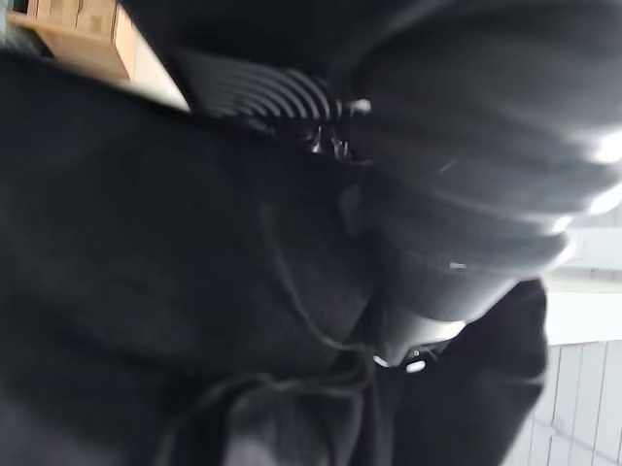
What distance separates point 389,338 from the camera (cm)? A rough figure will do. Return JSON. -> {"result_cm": 10}
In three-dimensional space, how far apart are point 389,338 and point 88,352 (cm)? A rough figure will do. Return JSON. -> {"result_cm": 10}
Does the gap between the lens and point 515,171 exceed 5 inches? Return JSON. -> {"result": false}
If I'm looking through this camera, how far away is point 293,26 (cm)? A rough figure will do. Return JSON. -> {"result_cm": 7}
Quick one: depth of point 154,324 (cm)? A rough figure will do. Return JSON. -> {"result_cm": 9}
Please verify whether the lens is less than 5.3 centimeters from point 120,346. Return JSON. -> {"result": false}
